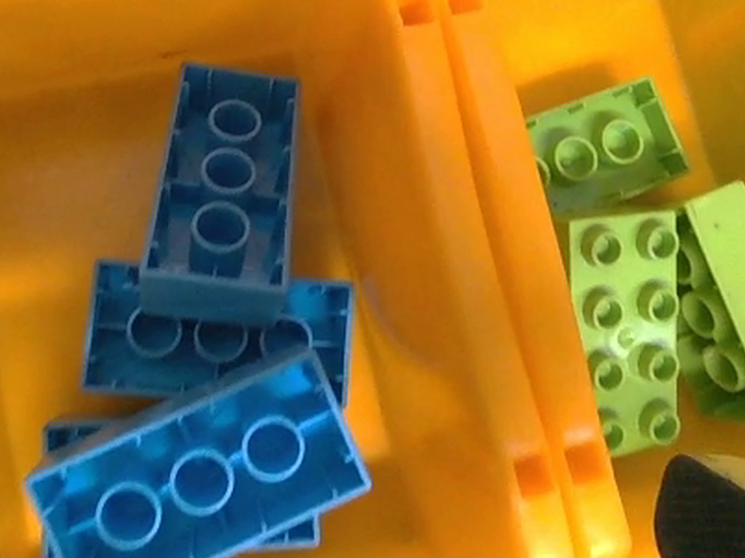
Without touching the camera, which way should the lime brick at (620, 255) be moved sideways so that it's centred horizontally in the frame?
Left

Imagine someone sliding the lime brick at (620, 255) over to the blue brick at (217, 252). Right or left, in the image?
Left

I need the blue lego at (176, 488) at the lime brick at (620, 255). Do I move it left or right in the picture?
Right

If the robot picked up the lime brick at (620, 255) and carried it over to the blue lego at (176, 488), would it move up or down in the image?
Down

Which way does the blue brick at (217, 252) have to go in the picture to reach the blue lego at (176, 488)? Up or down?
Down

